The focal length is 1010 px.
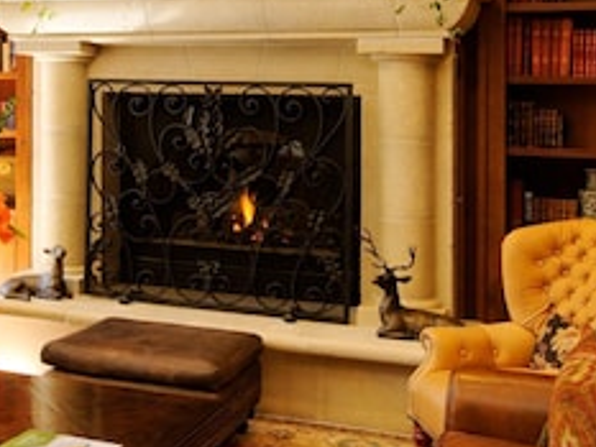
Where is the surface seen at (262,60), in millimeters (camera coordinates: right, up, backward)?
(-167, 749, -4625)

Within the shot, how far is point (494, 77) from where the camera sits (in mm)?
4497

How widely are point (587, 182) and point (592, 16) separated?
0.73m

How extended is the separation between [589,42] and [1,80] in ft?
9.66

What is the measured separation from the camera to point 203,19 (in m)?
4.39

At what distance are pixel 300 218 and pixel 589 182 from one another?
4.03 ft

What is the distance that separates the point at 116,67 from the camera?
15.7ft

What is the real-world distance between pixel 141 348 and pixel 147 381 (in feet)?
0.49

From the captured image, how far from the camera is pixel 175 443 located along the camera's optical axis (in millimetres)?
2349

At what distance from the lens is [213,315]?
4473 mm

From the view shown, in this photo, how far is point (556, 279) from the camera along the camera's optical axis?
3.57 meters

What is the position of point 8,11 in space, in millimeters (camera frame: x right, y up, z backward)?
(-1369, 1008, -4623)

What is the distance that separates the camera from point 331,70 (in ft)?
15.0

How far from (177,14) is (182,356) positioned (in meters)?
1.63

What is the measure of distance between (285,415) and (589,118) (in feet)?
6.16

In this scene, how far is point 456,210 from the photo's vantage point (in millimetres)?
4525

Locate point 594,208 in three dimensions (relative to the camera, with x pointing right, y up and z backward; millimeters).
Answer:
(1221, 77, -4529)

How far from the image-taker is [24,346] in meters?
4.54
